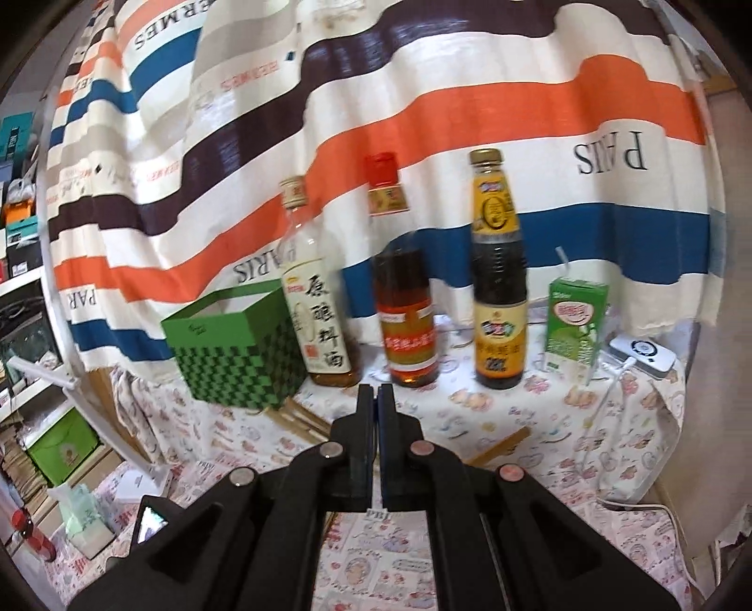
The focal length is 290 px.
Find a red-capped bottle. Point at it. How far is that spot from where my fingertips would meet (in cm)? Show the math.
Where the fingertips would meet: pixel (376, 396), depth ≈ 12.9 cm
Red-capped bottle: pixel (400, 278), depth ≈ 28.8 cm
Forward = object depth - fingertip depth = 28.8 - 12.9 = 15.9 cm
Right of the fingertips ≈ 2.6 cm
Down from the fingertips ≈ -7.5 cm
Straight-line distance = sqrt(forward^2 + right^2 + down^2) = sqrt(15.9^2 + 2.6^2 + (-7.5)^2) = 17.8 cm
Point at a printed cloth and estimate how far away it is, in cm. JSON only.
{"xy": [189, 106], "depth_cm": 22.9}
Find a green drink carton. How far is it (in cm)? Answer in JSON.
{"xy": [578, 304], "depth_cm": 23.9}
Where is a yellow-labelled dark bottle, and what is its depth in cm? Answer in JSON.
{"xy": [499, 266], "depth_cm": 24.2}
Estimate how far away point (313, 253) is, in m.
0.291
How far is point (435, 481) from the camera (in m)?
0.065
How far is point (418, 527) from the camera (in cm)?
27.5
